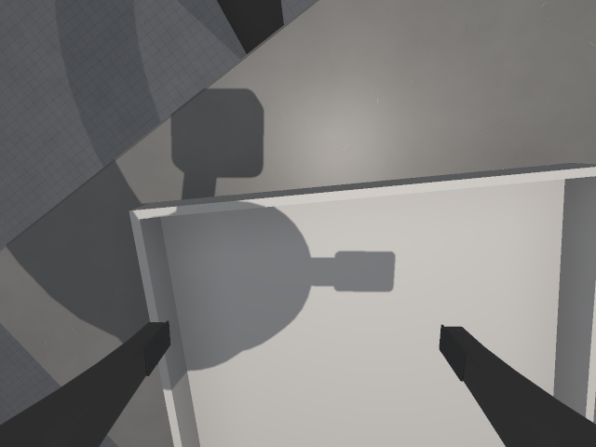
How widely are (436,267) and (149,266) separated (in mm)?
195

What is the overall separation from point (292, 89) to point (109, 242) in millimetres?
168

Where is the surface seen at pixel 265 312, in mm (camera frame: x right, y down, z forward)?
(-24, 66, 267)

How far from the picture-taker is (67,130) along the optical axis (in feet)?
3.334

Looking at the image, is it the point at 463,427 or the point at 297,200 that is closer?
the point at 297,200

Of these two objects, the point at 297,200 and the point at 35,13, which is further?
the point at 35,13

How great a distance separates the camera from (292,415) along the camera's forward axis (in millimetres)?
285

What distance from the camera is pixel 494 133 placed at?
0.801 ft

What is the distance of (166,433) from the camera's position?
29.2 centimetres

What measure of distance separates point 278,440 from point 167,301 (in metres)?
0.147

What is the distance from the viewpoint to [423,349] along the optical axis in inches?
10.75

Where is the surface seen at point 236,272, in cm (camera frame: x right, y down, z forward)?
(-4.5, 3.5, 26.1)

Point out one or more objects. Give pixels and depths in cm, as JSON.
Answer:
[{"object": "tray", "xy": [369, 304], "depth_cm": 26.6}]

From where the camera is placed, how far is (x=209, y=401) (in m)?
0.283

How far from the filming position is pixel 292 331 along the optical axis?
0.270 m

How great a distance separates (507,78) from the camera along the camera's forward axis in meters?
0.237

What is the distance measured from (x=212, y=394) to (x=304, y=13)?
27.9cm

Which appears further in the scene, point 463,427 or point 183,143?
point 463,427
